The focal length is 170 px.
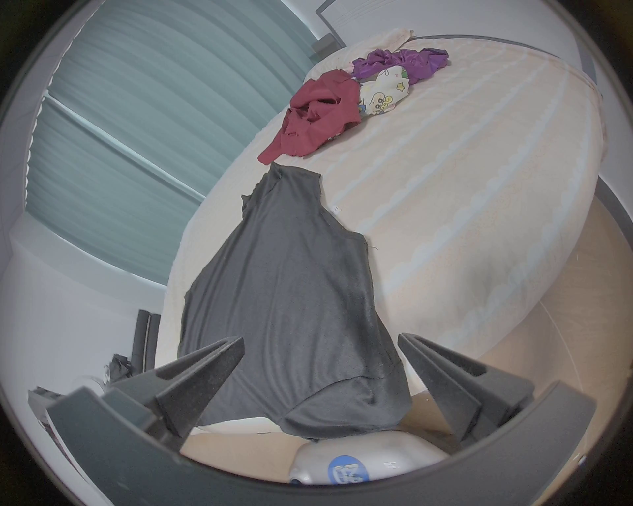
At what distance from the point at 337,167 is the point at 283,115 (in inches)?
34.34

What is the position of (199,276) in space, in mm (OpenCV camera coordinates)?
(-374, 74, 485)

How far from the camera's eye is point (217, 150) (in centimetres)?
124.7

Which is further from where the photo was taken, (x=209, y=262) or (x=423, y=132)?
(x=209, y=262)

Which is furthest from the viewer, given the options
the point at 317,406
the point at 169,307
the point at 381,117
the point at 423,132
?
the point at 169,307

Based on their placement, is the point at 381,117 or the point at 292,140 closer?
the point at 381,117

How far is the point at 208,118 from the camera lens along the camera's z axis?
1.032 metres

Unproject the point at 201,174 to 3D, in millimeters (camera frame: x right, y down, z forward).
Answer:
(-1075, -742, 1331)

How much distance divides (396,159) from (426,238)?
137 mm

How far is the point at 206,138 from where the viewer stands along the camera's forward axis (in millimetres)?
1135

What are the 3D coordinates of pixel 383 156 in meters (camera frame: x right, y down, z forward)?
(0.106, -0.149, 0.232)

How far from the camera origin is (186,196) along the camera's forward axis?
4.594 feet

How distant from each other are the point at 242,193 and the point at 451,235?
61.4 centimetres

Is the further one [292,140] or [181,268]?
[181,268]

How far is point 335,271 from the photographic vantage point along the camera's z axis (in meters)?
0.198

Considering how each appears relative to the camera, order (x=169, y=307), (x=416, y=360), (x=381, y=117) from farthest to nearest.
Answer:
1. (x=169, y=307)
2. (x=381, y=117)
3. (x=416, y=360)

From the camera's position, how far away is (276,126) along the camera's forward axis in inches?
29.83

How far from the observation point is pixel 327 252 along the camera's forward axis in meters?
0.218

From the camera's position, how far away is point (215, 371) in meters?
0.061

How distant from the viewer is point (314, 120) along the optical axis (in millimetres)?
355

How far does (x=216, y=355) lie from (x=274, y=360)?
160mm

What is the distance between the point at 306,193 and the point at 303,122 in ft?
0.693

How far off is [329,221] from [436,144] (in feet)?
0.630
